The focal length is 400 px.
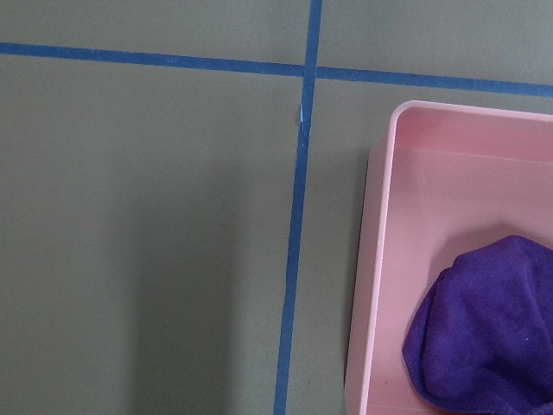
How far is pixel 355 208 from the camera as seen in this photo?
0.344m

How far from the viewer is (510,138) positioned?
11.14 inches

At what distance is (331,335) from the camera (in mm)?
344

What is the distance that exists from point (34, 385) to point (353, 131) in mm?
356

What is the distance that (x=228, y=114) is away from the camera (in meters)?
0.347

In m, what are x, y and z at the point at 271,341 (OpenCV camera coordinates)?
(-0.005, 0.117, 0.345)

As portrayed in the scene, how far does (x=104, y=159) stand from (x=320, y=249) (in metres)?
0.203

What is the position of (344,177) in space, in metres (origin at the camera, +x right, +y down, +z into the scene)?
(0.058, -0.025, 0.344)

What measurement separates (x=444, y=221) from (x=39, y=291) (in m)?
0.355

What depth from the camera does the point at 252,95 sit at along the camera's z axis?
1.136 feet

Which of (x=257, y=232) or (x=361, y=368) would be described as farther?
(x=257, y=232)

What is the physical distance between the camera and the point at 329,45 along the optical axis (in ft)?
1.132

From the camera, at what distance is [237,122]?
346 millimetres

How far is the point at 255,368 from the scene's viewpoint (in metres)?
0.346

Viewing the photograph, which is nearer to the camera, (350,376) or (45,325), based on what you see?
(350,376)

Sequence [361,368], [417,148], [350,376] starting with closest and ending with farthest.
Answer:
1. [361,368]
2. [350,376]
3. [417,148]

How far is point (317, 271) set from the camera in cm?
34.5

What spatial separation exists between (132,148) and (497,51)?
1.067ft

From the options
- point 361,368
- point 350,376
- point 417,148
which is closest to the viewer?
point 361,368

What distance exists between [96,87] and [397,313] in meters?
0.325

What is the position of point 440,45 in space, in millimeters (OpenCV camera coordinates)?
(140, -138, 343)

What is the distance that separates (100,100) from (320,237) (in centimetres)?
22.6

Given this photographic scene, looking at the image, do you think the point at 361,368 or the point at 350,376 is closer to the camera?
the point at 361,368
